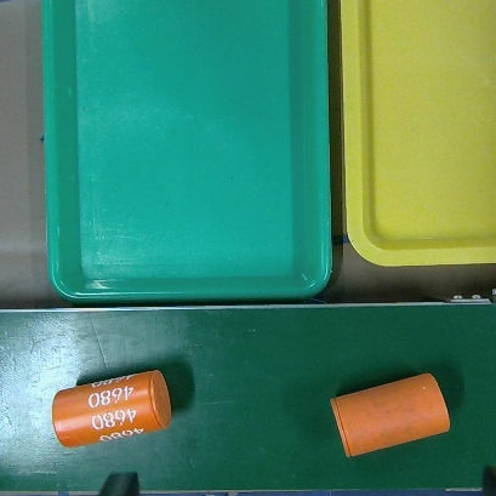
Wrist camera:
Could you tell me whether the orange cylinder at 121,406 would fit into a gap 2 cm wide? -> No
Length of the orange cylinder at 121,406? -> 9.1 cm
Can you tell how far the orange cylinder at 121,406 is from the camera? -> 43.7 cm
